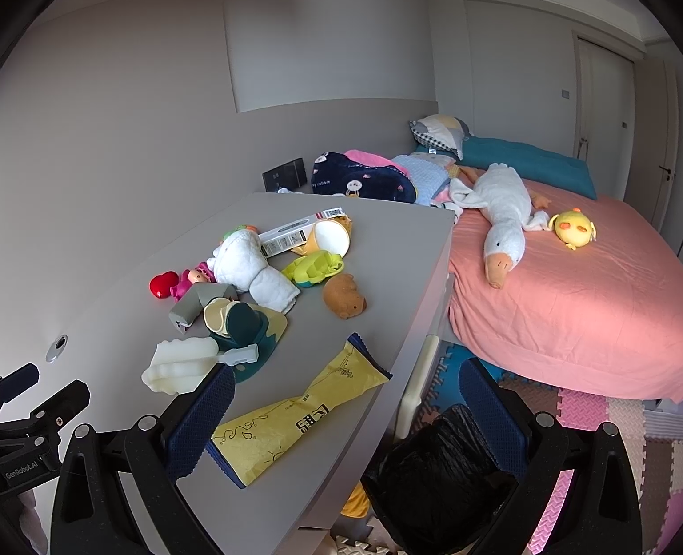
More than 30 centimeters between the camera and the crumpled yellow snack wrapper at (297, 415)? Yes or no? no
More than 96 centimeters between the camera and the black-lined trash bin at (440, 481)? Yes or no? no
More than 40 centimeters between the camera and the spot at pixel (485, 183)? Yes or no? yes
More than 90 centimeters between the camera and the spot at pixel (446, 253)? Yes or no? no
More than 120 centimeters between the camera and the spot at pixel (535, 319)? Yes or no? no
